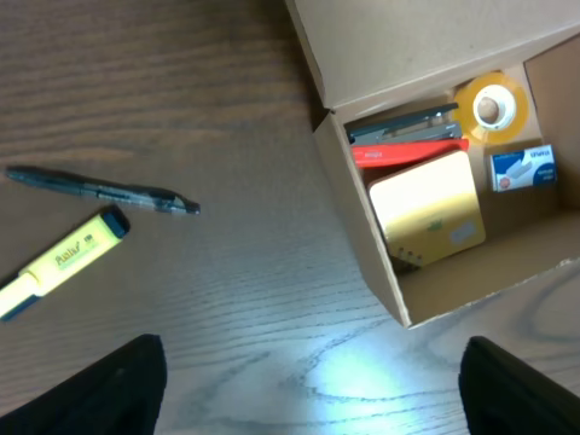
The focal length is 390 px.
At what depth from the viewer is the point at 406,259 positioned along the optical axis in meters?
0.31

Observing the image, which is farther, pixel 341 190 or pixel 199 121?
pixel 199 121

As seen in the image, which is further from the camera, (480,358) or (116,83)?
(116,83)

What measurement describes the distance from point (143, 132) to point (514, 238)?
0.30 metres

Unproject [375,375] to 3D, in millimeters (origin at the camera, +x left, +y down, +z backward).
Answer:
(-74, 136, -335)

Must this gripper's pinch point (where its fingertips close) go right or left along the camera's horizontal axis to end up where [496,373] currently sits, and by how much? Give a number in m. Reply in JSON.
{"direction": "right", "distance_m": 0.037}

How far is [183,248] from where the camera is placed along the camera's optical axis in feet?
1.04

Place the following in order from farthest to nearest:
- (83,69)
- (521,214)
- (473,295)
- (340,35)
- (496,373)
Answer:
(521,214), (83,69), (473,295), (340,35), (496,373)

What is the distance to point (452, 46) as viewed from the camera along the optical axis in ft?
0.70

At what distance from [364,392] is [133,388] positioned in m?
0.30

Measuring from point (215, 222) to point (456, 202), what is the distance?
7.48 inches

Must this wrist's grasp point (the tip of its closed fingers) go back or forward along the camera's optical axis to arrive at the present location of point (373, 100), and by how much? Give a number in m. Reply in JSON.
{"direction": "forward", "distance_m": 0.140}

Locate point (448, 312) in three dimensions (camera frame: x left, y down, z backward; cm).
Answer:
(-9.3, 5.6, -22.6)

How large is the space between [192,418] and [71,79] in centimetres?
28.7

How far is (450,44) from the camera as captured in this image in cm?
21.5

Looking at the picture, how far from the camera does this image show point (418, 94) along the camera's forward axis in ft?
0.92

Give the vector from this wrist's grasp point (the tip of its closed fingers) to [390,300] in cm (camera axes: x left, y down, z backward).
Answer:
(-5.9, 1.8, -14.6)

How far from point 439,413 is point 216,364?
201 millimetres

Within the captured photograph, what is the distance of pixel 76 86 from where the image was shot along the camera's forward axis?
303 millimetres

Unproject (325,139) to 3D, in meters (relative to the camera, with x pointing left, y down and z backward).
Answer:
(-0.024, -0.053, -0.264)

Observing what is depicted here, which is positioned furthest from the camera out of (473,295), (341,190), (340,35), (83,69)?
(83,69)

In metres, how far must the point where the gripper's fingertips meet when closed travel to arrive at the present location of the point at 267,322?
0.24

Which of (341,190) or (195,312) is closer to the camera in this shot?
(341,190)

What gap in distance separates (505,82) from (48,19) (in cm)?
35.1

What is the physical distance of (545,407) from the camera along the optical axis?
60 millimetres

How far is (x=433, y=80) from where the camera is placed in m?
0.23

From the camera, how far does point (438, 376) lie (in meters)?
0.34
